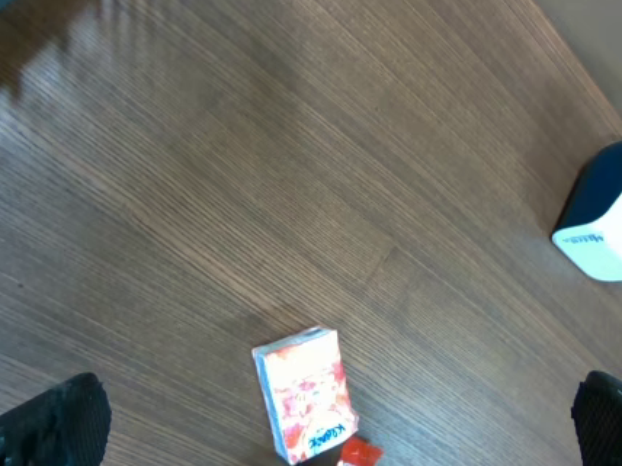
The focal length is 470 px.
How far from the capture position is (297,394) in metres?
0.292

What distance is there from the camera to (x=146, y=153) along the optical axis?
0.959 feet

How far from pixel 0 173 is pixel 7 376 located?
0.109m

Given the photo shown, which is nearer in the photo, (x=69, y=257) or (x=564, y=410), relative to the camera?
(x=69, y=257)

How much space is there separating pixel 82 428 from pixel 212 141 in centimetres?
23.9

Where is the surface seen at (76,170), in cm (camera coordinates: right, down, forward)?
(-13.3, -3.6, 27.7)

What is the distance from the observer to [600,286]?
1.483 ft

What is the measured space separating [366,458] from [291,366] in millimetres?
108

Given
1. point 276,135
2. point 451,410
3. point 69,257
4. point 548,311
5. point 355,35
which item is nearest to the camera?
point 69,257

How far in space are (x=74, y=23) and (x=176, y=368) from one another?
0.211m

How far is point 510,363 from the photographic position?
40.2 centimetres

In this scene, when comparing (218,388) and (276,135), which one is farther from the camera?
(276,135)

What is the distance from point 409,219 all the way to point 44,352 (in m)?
0.255

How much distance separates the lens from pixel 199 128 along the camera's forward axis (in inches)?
12.02

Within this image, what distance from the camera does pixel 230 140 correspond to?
12.31 inches

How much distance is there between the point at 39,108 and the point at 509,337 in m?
0.385

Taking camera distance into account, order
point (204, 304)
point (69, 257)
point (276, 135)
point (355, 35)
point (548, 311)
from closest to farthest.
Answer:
point (69, 257), point (204, 304), point (276, 135), point (355, 35), point (548, 311)

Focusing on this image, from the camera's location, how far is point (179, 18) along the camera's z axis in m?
0.303

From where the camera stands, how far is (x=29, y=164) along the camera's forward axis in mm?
269

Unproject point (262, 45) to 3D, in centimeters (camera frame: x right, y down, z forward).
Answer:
(-3.3, -12.8, 32.4)

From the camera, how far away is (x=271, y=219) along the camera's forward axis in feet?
1.054

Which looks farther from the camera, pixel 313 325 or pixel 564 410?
pixel 564 410

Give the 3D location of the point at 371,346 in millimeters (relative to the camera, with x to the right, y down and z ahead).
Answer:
(45, 84, 349)
